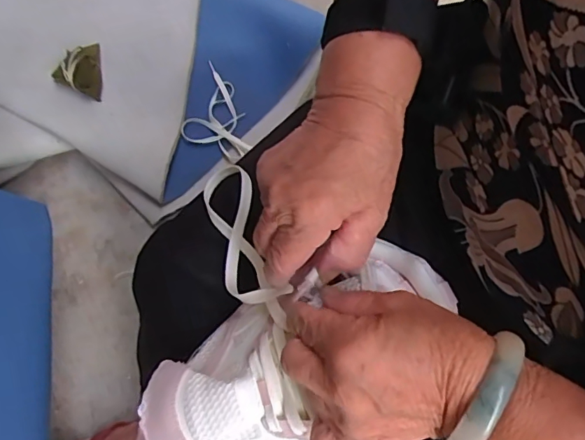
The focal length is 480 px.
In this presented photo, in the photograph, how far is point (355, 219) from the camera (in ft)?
0.87

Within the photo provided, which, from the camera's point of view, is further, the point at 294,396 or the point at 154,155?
the point at 154,155

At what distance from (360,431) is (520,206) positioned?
0.488ft

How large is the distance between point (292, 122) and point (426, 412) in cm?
25.9

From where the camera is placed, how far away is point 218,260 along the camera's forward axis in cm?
36.8

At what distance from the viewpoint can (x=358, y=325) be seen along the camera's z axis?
0.23 m

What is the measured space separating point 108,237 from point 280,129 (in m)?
0.49

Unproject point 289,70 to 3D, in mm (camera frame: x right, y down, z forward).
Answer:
(-5, -246, 798)

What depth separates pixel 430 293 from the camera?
31.1 centimetres

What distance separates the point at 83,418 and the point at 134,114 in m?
0.47

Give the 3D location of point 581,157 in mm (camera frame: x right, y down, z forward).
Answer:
(127, -27, 212)

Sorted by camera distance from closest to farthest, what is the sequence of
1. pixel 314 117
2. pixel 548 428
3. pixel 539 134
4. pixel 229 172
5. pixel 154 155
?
pixel 548 428, pixel 539 134, pixel 314 117, pixel 229 172, pixel 154 155

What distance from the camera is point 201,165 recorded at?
2.580 feet

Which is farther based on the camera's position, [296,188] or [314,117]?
[314,117]

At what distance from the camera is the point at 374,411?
0.753 ft

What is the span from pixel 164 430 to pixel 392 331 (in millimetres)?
167

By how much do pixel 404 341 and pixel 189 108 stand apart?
2.122 feet

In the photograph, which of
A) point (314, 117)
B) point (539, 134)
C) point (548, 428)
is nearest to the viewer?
point (548, 428)

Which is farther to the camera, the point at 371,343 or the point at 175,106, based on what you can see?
the point at 175,106

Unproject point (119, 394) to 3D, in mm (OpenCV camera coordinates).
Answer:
(-261, 263, 729)

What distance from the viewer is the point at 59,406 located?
727 mm

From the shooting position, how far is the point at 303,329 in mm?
260

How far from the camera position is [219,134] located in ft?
2.58
